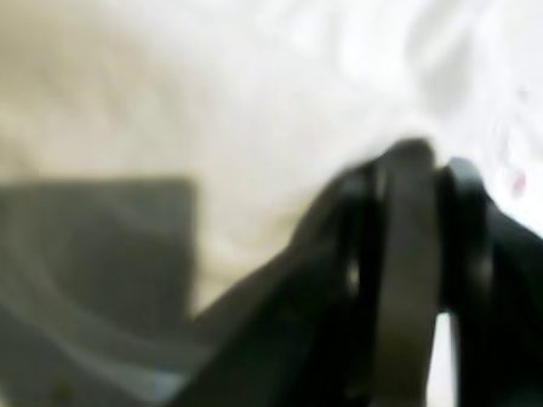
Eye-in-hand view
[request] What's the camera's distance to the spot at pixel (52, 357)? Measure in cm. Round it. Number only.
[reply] 18
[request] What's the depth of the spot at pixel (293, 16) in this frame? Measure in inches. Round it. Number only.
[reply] 9
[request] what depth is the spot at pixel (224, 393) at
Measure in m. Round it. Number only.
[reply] 0.07
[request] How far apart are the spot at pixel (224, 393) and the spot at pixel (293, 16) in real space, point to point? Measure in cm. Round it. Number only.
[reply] 18
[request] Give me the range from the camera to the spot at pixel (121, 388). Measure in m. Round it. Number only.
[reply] 0.18
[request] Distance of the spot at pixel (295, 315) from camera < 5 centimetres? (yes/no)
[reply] no
